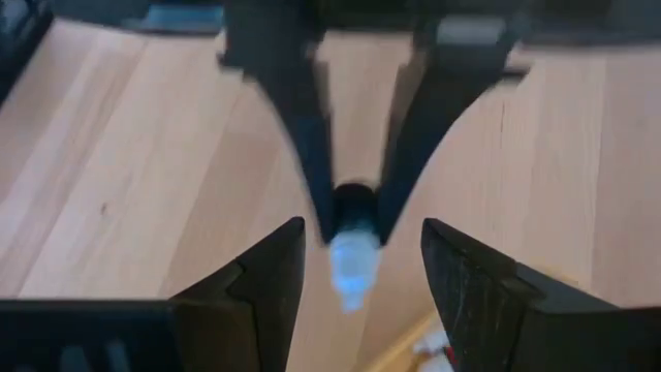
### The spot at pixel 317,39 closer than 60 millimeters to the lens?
Nope.

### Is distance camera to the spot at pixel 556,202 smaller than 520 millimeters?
Yep.

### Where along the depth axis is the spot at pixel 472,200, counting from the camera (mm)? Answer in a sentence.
The camera depth at the spot at pixel 472,200 is 245 millimeters.

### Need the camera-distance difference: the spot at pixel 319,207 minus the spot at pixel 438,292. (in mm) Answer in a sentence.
From the viewpoint, the spot at pixel 319,207 is farther than the spot at pixel 438,292 by approximately 38 millimeters.

